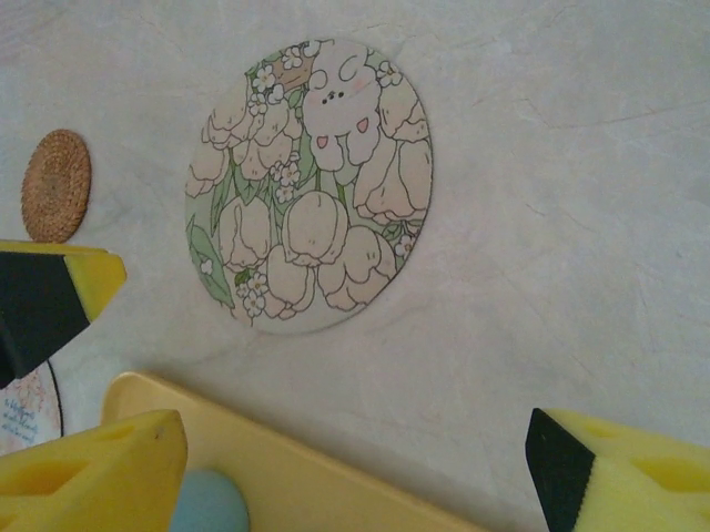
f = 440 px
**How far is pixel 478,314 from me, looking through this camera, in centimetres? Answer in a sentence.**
Pixel 478,314 is at a depth of 20.5 cm.

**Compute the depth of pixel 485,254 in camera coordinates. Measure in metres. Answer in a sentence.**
The camera sees pixel 485,254 at a depth of 0.206 m.

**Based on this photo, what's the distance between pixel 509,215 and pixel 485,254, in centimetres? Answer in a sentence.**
A string stretched from pixel 509,215 to pixel 485,254 would measure 2.1 cm.

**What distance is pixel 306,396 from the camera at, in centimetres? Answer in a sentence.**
The depth of pixel 306,396 is 25.1 cm.

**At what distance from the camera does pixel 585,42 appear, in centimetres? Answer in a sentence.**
Pixel 585,42 appears at a camera distance of 19.2 cm.

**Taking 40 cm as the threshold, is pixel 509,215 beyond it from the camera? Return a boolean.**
false

